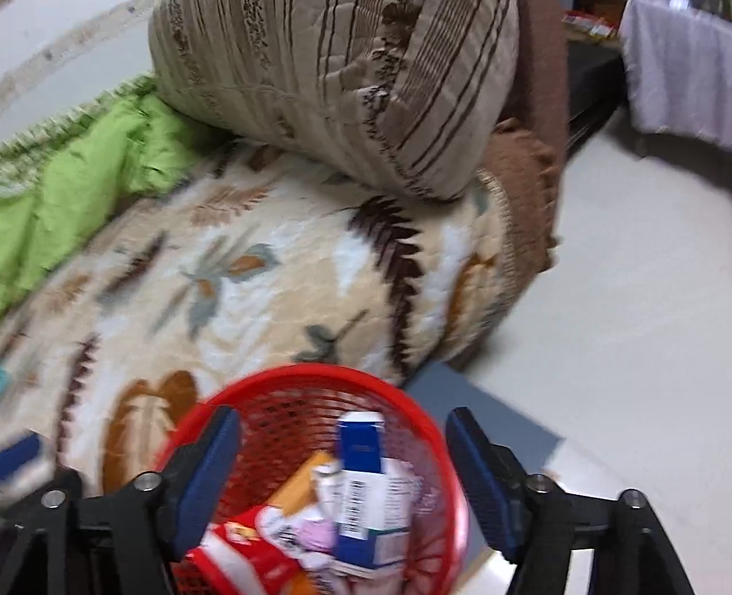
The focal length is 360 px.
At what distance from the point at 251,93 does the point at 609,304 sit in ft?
2.863

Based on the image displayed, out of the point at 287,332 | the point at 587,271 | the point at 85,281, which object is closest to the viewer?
the point at 287,332

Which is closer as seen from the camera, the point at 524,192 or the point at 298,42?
the point at 298,42

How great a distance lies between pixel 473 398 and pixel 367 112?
1.032 ft

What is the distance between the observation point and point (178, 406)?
250 mm

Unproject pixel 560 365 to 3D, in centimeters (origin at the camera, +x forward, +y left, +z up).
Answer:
(65.3, -41.1, -13.6)

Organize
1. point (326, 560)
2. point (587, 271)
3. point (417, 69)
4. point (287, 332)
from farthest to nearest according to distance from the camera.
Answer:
point (587, 271) > point (287, 332) > point (417, 69) > point (326, 560)

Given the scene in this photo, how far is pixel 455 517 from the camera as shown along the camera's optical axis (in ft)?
0.484

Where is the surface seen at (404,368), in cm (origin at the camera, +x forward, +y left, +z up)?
(36.4, -4.1, -7.4)

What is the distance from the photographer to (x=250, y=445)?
0.259 meters

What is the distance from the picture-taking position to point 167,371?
10.68 inches

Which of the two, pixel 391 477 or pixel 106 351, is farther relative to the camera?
pixel 106 351

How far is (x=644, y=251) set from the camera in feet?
2.617

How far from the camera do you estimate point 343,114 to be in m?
0.301

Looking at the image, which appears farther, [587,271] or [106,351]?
[587,271]

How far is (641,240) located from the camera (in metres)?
0.828

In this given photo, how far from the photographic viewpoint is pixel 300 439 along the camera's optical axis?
0.282 m

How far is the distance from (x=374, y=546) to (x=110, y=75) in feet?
4.160

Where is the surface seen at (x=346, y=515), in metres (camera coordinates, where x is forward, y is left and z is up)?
(0.205, 0.011, -0.146)

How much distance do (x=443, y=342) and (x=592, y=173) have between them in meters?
1.185

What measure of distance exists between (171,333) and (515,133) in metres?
0.487

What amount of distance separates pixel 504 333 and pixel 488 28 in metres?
0.635

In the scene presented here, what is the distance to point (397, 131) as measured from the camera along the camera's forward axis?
27.3 cm
